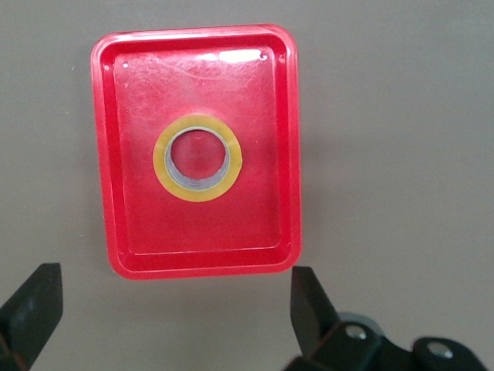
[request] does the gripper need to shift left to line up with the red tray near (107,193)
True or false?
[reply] true
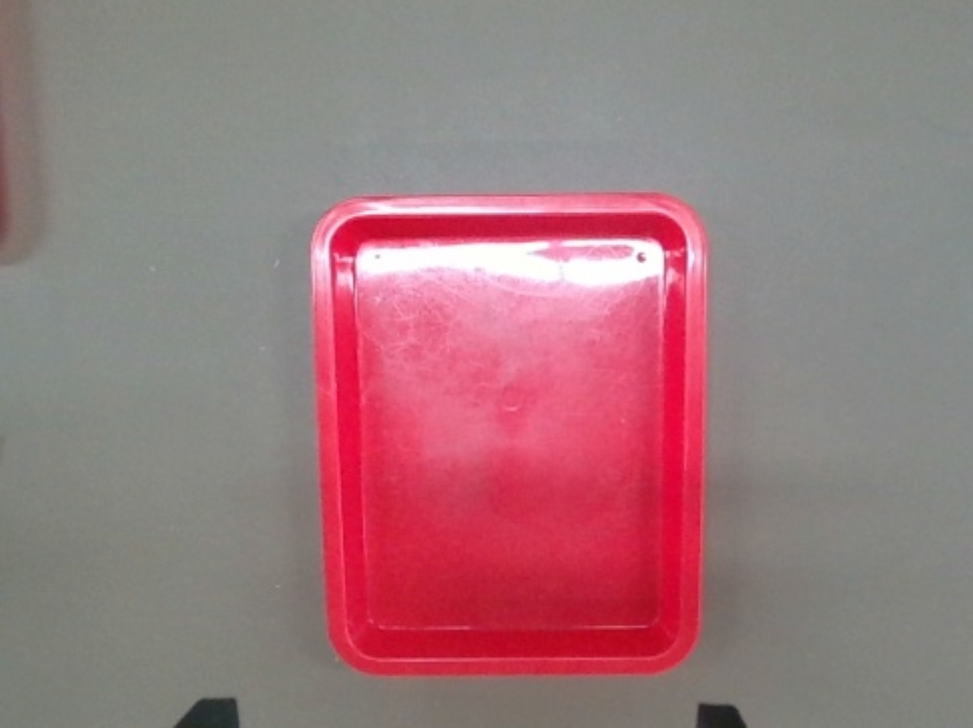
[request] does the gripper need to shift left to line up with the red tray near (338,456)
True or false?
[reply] true
